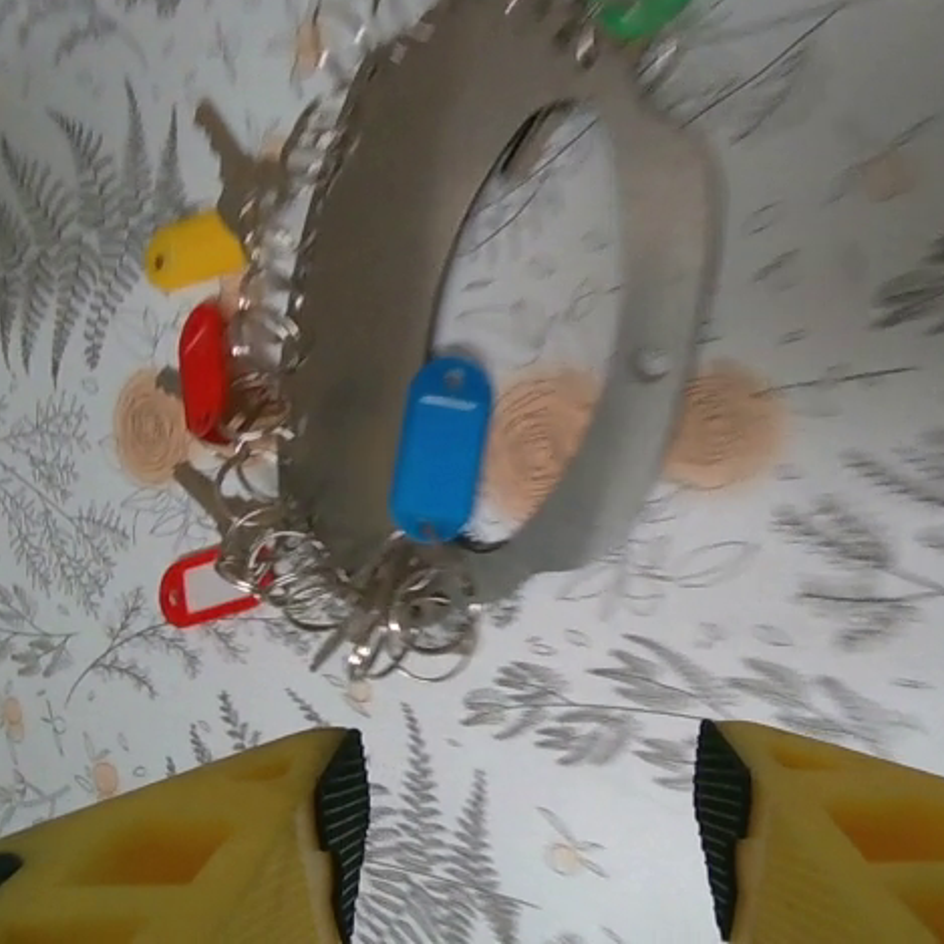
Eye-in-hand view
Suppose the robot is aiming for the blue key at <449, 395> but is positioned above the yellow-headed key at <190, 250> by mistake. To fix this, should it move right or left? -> right
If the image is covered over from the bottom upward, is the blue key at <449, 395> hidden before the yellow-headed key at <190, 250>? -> yes
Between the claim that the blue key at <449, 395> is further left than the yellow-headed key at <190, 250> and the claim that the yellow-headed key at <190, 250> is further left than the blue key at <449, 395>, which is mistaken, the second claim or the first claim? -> the first claim
